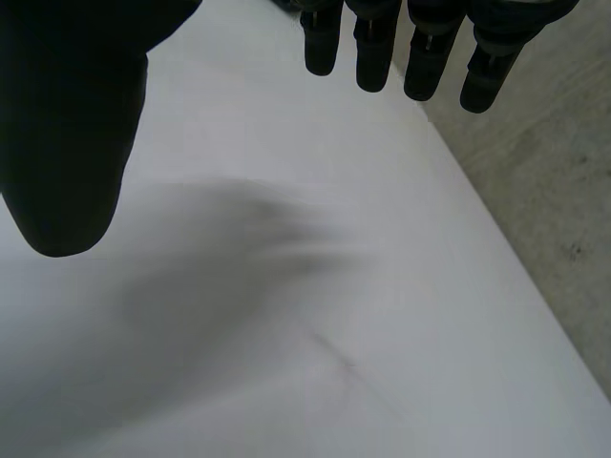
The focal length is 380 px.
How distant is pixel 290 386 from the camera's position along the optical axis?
189 millimetres

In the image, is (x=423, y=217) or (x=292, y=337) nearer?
(x=292, y=337)

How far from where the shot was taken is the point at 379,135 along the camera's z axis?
47.1 centimetres

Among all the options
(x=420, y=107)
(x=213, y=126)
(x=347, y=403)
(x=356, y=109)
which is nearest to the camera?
(x=347, y=403)

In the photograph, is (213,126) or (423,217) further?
(423,217)

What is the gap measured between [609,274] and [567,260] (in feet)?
0.170

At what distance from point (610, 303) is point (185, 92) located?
2.017ft

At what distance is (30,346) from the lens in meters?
0.130

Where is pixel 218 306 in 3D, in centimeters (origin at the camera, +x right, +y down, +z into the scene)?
(-4.2, 4.0, 18.8)

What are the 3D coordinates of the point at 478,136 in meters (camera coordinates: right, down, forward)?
(0.311, -0.157, 0.659)

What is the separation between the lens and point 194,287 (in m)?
0.185

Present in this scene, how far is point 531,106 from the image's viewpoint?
1.976 feet

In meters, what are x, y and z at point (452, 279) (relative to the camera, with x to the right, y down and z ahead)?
(0.153, 0.054, 0.383)

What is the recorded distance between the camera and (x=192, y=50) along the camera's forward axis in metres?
0.300

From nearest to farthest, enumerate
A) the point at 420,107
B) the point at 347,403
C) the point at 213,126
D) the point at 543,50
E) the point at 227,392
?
the point at 227,392 < the point at 347,403 < the point at 213,126 < the point at 543,50 < the point at 420,107

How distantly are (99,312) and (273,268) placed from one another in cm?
10.0

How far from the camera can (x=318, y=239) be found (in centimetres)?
27.1

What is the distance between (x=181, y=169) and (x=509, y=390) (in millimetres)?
335

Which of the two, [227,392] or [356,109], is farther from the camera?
[356,109]

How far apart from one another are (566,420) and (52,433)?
461 millimetres

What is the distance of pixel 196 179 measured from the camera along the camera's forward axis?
225mm

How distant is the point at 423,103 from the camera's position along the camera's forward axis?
0.730 metres

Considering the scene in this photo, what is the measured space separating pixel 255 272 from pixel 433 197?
0.338 m
